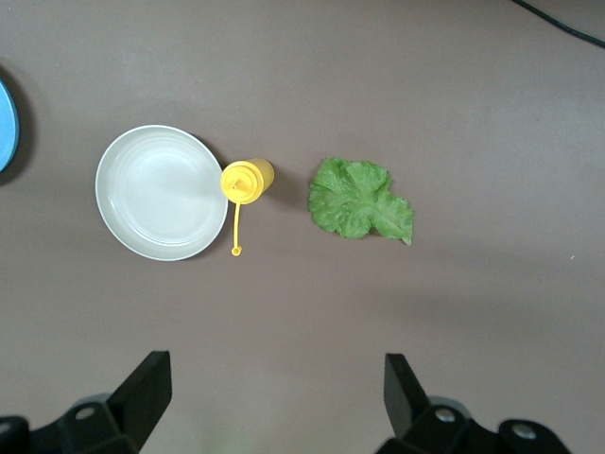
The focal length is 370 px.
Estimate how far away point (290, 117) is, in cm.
51.7
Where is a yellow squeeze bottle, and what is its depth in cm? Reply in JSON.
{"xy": [246, 181], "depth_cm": 38.8}
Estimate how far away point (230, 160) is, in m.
0.536
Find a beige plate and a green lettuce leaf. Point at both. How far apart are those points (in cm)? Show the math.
Beige plate: pixel (161, 191), depth ≈ 54.8 cm
Green lettuce leaf: pixel (360, 199), depth ≈ 52.5 cm
Difference in the image plane ≈ 29.6 cm
Depth difference = 54.8 − 52.5 = 2.3 cm
Total distance = √(difference in the image plane² + depth difference²) = √(29.6² + 2.3²) = 29.7 cm
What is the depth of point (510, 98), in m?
0.491
